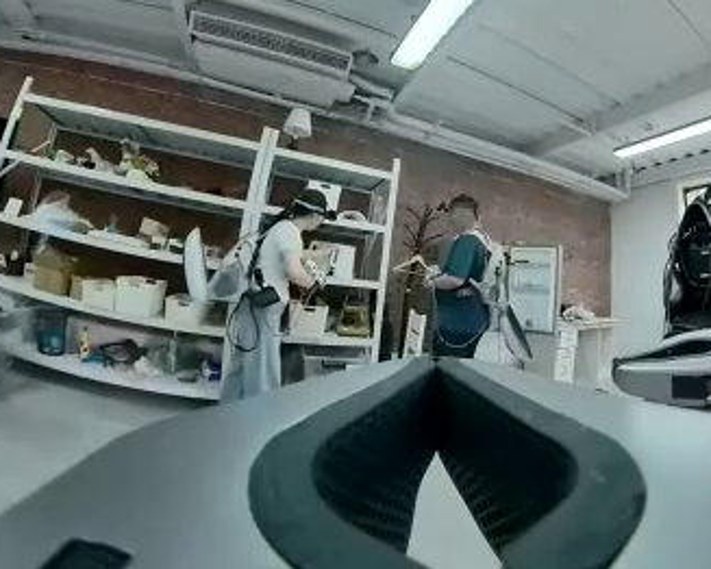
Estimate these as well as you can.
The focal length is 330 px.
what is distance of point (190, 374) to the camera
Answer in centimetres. Approximately 229.7 centimetres.
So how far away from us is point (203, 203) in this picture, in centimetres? I'd say 216.6 centimetres.
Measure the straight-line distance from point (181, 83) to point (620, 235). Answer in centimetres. ~574.3 centimetres
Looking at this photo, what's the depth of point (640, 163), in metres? Roughly 3.142 metres.
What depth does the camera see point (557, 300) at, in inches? Its depth is about 96.2 inches.
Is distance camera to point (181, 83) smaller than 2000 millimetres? No
